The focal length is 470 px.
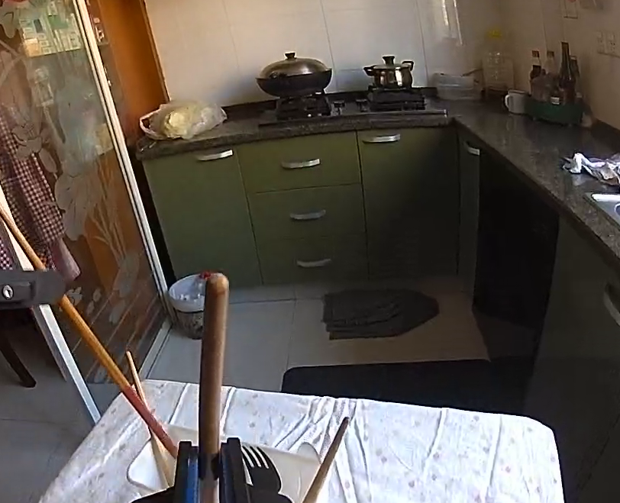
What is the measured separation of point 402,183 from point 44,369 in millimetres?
1737

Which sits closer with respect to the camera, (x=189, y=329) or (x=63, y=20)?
(x=63, y=20)

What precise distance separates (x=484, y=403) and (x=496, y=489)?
3.651 feet

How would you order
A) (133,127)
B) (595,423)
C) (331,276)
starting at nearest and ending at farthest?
(595,423)
(133,127)
(331,276)

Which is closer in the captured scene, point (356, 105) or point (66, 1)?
point (66, 1)

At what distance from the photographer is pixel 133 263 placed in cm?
175.1

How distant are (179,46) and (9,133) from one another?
4.197ft

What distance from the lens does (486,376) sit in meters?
1.555

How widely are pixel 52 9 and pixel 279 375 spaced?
1.556 m

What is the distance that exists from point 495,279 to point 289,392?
80.9cm

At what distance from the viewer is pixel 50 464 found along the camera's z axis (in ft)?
4.332

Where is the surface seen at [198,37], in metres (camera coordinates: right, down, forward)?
(-0.477, -1.068, 2.106)

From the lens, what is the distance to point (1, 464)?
131.1 cm

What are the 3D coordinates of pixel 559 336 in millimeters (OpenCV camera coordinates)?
(582, 160, 964)

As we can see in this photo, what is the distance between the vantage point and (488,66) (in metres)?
2.042

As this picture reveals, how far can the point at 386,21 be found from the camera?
2.067 m

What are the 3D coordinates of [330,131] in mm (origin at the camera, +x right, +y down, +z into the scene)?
(93, -457, 1765)

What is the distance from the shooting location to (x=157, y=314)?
1.912 metres

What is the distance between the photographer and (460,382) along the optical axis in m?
1.546

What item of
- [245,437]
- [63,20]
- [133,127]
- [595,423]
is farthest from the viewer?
[133,127]

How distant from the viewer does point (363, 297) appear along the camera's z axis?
6.812 ft

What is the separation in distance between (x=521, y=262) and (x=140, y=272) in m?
1.403

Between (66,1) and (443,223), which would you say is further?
(443,223)
